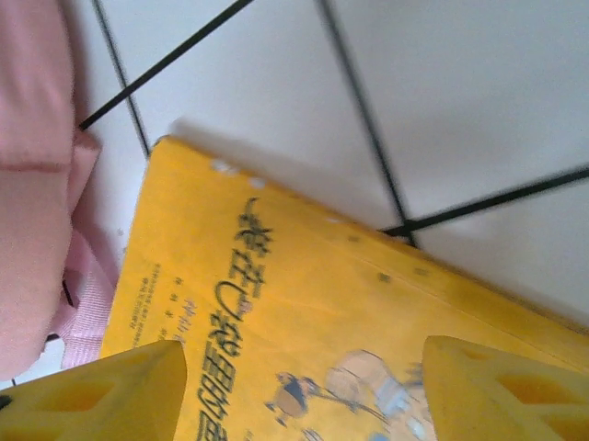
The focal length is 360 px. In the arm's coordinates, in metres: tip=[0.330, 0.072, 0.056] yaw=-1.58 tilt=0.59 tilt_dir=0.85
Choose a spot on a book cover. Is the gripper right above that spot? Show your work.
Book cover: at (275, 303)
Spot straight below the gripper: (346, 317)
Offset right in the image ≈ -0.027 m
Offset up in the image ≈ 0.002 m
Image right, in the arm's axes = (cos(yaw), sin(yaw)) = (cos(-1.58), sin(-1.58)) = (-0.009, -1.000)
Image up, in the arm's axes = (-sin(yaw), cos(yaw)) = (1.000, -0.009)
Move = offset right × image right + offset up × image up = -0.027 × (-0.009, -1.000) + 0.002 × (1.000, -0.009) = (0.002, 0.027) m
Target = tip + move = (0.330, 0.072) + (0.002, 0.027) = (0.332, 0.099) m
Distance to move = √(0.002² + 0.027²) = 0.027 m
Lined up (within 0.02 m)? 0.027 ≥ 0.02, so no
